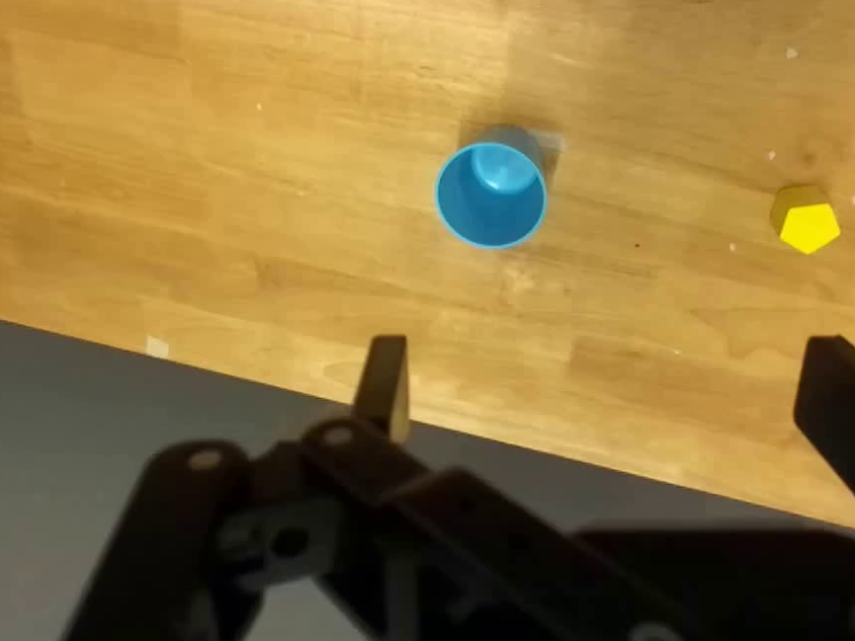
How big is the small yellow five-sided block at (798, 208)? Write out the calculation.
True size ~ 5.4 cm
Opposite edges: (787, 186), (819, 249)
Size in pixels = sqrt((819 - 787)**2 + (249 - 186)**2) = 71 px
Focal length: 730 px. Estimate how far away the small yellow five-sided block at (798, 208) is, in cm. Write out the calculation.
Distance from the camera = focal length * true size / size in pixels = 730 * 5.4 / 71 = 55.5 cm
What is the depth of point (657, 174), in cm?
57.5
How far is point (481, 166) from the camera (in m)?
0.59
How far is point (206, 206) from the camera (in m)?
0.67
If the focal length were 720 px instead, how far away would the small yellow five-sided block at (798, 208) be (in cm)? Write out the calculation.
Distance from the camera = focal length * true size / size in pixels = 720 * 5.4 / 71 = 54.8 cm
